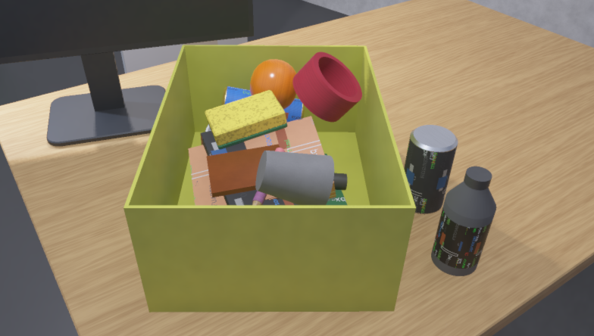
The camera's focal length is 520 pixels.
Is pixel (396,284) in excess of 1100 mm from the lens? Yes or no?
no
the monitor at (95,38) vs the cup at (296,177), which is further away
the monitor
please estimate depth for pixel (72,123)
948 mm
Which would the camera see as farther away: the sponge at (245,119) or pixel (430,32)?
pixel (430,32)
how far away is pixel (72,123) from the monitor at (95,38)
164 mm
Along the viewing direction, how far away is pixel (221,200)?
672 mm
